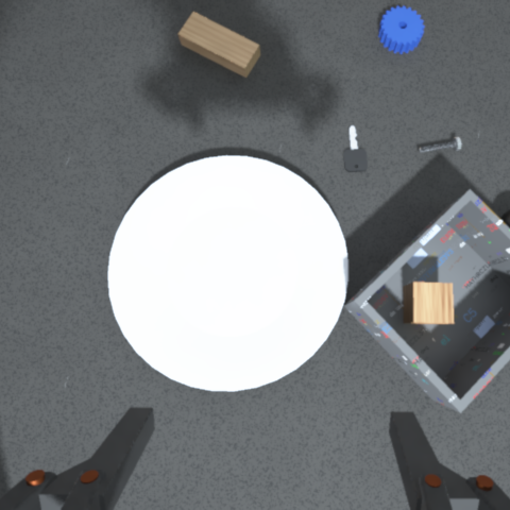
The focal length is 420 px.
Where along the depth axis is the bolt, counting from the camera (cm)? No need to be exact.
45 centimeters
Which way must you shift to be aligned with the key: left or right?
Right
which way to nudge the arm for the cube seen at (428, 303), left or right
Right
From the tips of the fingers, how far is it to the bin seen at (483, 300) (cm)? No need to be exact.
33 centimeters
sideways + vertical offset from gripper axis to the bolt
Give it in cm. No need to be exact.
Right by 17 centimeters, up by 9 centimeters
